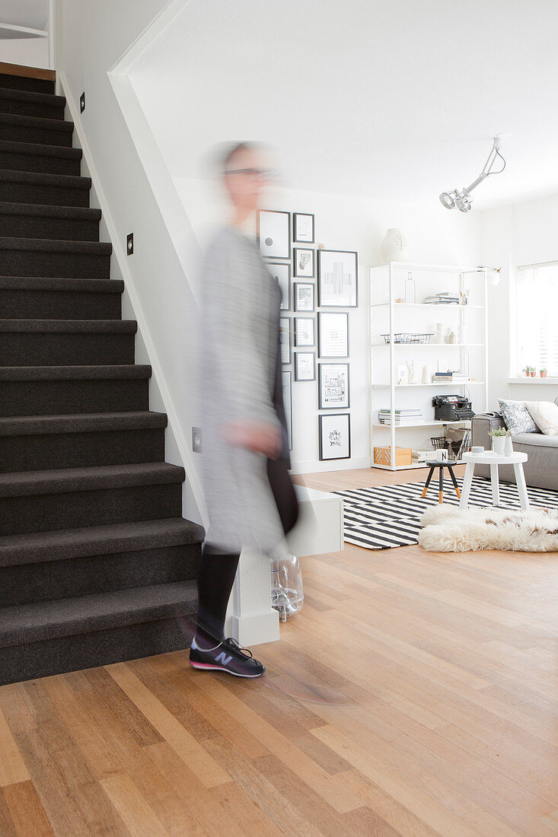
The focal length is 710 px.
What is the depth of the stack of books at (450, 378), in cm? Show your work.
Edge pixels: (431, 377), (468, 377)
Actual size ≈ 40.1 cm
Apparent size = 468 − 431 = 37 px
Distance from the camera = focal length × actual size / apparent size = 710 × 40.1 / 37 = 769.5 cm
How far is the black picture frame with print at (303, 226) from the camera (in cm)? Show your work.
Edge pixels: (303, 213), (303, 243)
Actual size ≈ 30.3 cm
Apparent size = 243 − 213 = 30 px
Distance from the camera = focal length × actual size / apparent size = 710 × 30.3 / 30 = 717.1 cm
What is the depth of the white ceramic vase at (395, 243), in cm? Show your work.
Edge pixels: (393, 228), (393, 262)
Actual size ≈ 35.0 cm
Apparent size = 262 − 228 = 34 px
Distance from the camera = focal length × actual size / apparent size = 710 × 35.0 / 34 = 730.9 cm
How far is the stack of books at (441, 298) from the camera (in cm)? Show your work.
Edge pixels: (424, 298), (459, 298)
Actual size ≈ 38.3 cm
Apparent size = 459 − 424 = 35 px
Distance from the camera = focal length × actual size / apparent size = 710 × 38.3 / 35 = 776.9 cm
